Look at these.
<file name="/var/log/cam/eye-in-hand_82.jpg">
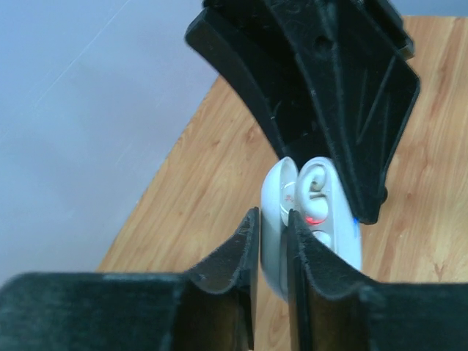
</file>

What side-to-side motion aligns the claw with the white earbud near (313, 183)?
Right by 1.8 centimeters

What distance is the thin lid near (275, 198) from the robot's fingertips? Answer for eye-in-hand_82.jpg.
1.5 centimeters

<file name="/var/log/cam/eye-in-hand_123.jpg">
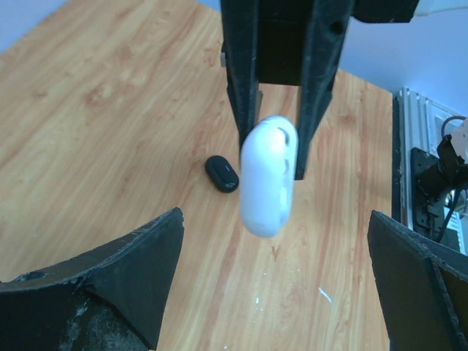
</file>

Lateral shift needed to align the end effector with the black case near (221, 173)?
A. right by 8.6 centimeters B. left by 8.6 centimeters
B

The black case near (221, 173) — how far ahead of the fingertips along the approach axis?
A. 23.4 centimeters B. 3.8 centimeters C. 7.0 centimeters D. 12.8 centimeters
A

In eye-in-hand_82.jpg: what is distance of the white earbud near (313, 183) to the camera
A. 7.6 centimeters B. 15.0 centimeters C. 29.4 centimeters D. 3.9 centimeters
B

